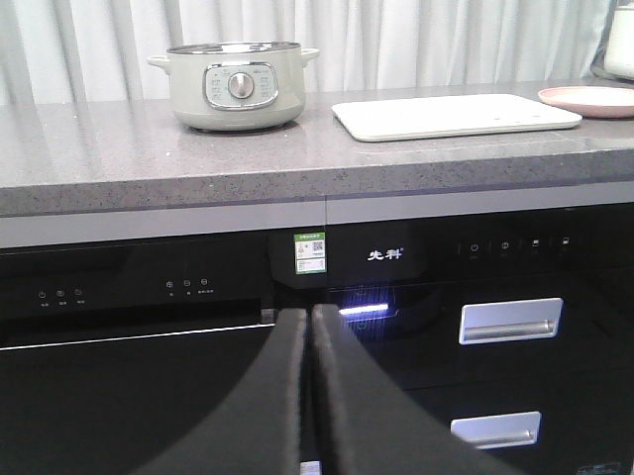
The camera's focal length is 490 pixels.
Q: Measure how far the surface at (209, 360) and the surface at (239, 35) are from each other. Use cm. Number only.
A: 78.3
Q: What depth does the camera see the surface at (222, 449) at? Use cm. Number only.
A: 6.4
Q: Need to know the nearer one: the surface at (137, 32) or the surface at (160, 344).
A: surface at (160, 344)
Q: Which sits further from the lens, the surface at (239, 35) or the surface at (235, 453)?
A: surface at (239, 35)
